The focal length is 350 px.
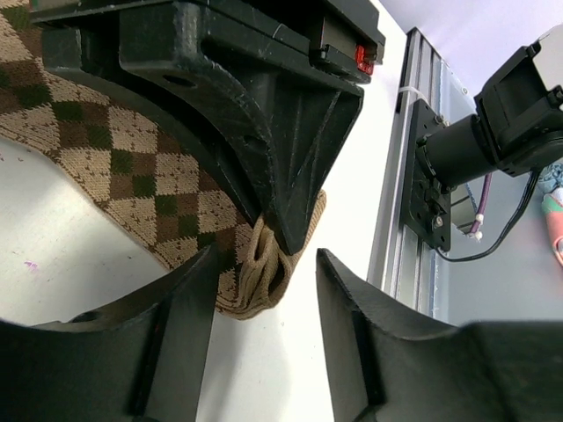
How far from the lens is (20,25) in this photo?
0.160 meters

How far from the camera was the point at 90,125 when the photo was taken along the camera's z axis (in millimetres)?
162

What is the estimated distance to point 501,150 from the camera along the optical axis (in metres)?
0.306

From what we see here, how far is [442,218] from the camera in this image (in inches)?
13.67

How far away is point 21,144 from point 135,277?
7.5 cm

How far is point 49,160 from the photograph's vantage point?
0.155 meters

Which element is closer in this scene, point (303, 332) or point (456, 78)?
point (303, 332)

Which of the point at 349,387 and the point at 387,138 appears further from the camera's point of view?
the point at 387,138

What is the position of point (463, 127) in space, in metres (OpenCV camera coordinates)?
(0.181, -0.084, 0.338)

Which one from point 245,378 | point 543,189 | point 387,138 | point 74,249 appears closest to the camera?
point 74,249

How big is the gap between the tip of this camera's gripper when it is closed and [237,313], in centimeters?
3.9

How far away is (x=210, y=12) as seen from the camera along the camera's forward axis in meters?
0.066

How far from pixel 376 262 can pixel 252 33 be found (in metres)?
0.236

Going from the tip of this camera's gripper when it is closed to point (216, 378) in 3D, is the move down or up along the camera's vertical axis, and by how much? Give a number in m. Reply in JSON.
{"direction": "down", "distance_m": 0.064}

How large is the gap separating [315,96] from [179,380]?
0.329 feet

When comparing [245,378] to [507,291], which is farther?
[507,291]

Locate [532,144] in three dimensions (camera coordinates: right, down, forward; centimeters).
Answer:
(20.9, -5.7, 28.2)

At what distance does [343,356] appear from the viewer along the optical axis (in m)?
0.083

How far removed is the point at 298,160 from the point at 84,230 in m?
0.102

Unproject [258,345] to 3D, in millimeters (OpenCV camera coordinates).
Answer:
(-12, 73, 189)

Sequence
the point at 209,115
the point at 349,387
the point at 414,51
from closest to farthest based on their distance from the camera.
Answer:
the point at 349,387
the point at 209,115
the point at 414,51

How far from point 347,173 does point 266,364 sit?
0.174 m

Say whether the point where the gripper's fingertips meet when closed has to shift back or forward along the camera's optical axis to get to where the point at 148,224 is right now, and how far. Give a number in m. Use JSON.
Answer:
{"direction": "forward", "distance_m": 0.020}

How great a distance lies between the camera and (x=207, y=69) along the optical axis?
71 millimetres

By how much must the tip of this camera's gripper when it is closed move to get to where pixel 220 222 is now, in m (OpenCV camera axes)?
(-0.027, -0.012, 0.038)

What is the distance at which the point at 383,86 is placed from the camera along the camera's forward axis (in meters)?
0.405

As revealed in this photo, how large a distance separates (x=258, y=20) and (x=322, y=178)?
0.082m
